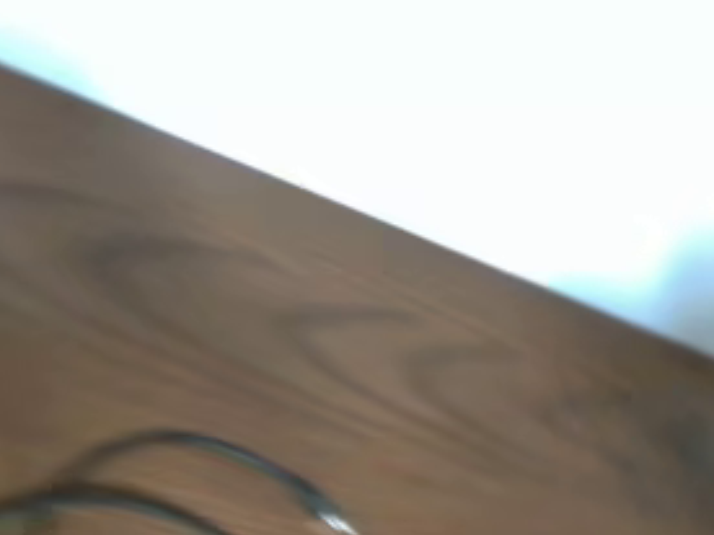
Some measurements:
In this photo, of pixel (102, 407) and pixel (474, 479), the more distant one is pixel (474, 479).
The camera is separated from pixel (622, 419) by 0.612 m.
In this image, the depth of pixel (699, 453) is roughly 0.638 m.
